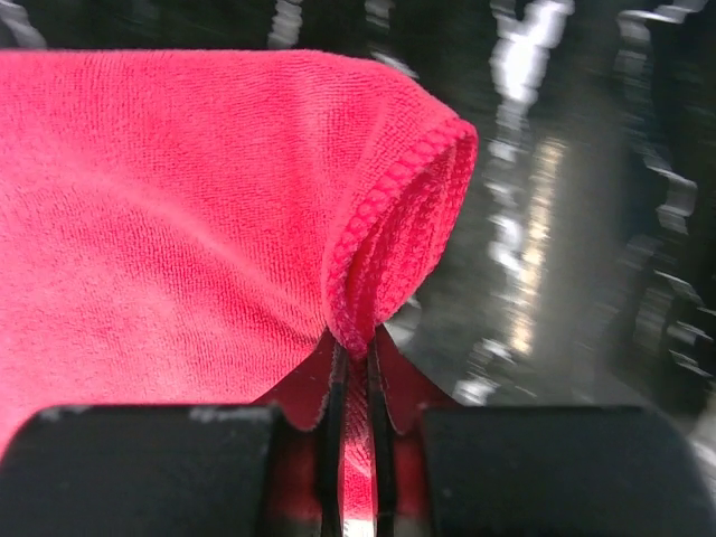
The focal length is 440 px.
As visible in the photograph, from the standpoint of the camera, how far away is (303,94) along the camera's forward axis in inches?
4.78

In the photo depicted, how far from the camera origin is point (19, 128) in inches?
4.84

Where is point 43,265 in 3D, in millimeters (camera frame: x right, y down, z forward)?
(-103, -2, 139)

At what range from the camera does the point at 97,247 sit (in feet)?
0.45

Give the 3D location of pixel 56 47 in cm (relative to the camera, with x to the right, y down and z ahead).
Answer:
(-8.6, -6.4, 12.2)

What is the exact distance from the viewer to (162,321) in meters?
0.15

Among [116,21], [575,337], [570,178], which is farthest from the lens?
[575,337]

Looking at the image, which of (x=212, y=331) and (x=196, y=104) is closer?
(x=196, y=104)

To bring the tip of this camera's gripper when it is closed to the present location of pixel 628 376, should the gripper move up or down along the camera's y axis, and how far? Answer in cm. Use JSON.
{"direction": "down", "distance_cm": 2.1}

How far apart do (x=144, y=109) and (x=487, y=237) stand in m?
0.11

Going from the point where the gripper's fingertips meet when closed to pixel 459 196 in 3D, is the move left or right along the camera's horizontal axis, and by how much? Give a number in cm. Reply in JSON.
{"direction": "right", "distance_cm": 3.1}

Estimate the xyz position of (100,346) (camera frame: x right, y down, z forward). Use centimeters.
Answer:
(-9.0, 2.5, 14.9)

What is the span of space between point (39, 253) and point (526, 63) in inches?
6.33

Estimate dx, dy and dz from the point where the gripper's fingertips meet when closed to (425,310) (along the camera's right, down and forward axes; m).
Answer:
(0.024, -0.006, 0.008)

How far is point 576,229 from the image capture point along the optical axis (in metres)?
0.15

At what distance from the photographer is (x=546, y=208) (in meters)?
0.14

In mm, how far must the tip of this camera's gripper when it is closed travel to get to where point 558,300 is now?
74

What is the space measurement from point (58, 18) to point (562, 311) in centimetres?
18.2

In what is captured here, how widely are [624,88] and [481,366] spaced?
10.4 centimetres

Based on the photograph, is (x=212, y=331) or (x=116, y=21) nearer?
(x=116, y=21)

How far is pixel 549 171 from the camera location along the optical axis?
0.14m

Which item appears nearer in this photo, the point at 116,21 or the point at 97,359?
the point at 116,21

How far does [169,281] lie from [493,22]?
125 mm

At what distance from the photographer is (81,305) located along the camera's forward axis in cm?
14.5

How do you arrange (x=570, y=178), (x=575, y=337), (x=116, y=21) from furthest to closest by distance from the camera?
(x=575, y=337)
(x=570, y=178)
(x=116, y=21)

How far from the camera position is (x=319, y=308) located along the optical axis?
0.458 feet

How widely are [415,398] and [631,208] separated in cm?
11.1
